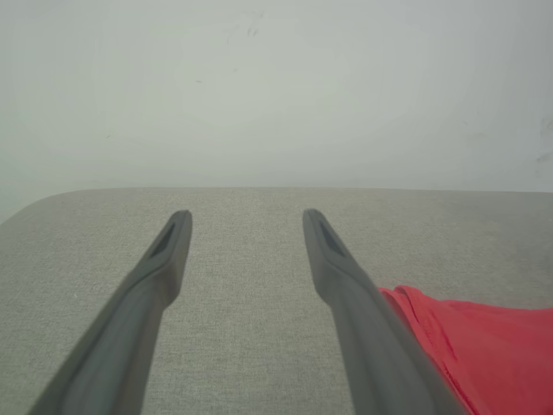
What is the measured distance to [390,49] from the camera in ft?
1.861

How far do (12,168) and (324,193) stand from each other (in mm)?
732

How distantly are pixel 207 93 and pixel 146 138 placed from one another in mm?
175

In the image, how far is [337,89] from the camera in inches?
23.44

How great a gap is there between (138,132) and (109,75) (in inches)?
4.92

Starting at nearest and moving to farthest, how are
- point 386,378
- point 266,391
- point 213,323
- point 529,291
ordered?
point 386,378
point 266,391
point 213,323
point 529,291

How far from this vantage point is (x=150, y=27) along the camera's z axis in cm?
50.4

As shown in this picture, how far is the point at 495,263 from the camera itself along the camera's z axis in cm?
35.2

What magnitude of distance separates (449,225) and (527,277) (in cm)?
10.9

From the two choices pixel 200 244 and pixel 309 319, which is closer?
pixel 309 319

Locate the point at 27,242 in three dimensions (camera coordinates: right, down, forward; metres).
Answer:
(-0.327, 0.046, 0.346)

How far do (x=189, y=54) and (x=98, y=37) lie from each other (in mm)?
176

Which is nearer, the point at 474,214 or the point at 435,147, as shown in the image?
the point at 474,214

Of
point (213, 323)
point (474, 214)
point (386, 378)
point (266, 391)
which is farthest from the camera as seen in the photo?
point (474, 214)

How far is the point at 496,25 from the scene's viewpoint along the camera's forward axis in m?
0.563

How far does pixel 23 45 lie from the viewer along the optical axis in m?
0.496

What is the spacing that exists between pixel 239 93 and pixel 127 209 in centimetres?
32.7

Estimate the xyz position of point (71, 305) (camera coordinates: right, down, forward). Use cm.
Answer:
(-19.7, 9.5, 25.9)

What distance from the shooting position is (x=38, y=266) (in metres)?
0.305

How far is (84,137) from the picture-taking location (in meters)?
0.600

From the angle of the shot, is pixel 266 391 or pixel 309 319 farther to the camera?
pixel 309 319

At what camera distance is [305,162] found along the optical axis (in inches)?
26.46

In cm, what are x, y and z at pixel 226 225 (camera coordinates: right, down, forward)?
(-7.0, 2.4, 39.1)
